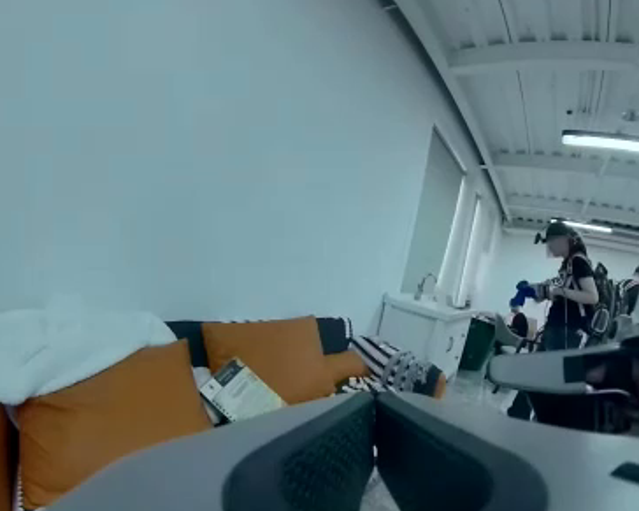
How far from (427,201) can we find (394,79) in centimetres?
126.5

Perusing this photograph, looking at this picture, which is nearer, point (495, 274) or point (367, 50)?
point (367, 50)

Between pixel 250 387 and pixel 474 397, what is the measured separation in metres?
2.241

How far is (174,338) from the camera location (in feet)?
2.739

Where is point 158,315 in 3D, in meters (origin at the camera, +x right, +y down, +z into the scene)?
(-0.570, 0.203, 0.878)

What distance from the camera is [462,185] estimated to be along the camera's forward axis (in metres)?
3.126

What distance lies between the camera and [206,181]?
945 millimetres

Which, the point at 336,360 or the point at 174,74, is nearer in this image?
the point at 174,74

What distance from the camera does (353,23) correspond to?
1270mm

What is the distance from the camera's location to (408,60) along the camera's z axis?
1.686 metres

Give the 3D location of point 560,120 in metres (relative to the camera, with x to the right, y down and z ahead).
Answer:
(2.380, -1.436, 1.857)

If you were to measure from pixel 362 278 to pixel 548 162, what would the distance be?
2991 millimetres

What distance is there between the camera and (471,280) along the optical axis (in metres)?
3.695

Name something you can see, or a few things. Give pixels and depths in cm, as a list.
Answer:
- book [236,388]: 79.2 cm

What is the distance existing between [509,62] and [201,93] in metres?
2.056

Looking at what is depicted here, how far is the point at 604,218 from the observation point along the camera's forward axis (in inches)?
111.22

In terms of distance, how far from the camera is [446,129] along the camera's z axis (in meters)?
2.265

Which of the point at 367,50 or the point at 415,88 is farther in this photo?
the point at 415,88
